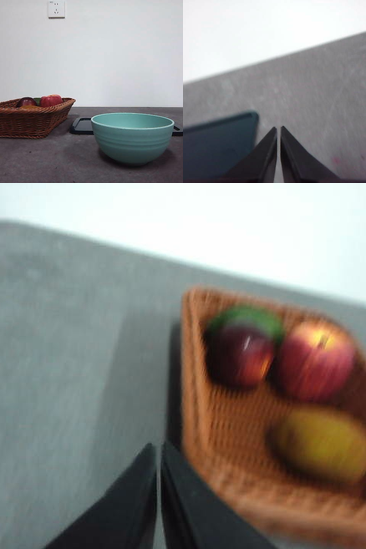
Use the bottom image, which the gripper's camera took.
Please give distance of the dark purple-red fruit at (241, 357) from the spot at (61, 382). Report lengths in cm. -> approx. 16.7 centimeters
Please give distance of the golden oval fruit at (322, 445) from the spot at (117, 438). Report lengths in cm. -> approx. 15.1 centimeters
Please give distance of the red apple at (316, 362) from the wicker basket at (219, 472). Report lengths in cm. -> approx. 18.5 centimeters
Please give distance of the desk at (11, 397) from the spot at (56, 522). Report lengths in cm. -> approx. 12.0 centimeters
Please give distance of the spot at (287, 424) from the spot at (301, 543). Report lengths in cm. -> approx. 8.3 centimeters
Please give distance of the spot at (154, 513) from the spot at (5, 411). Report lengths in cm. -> approx. 22.1 centimeters
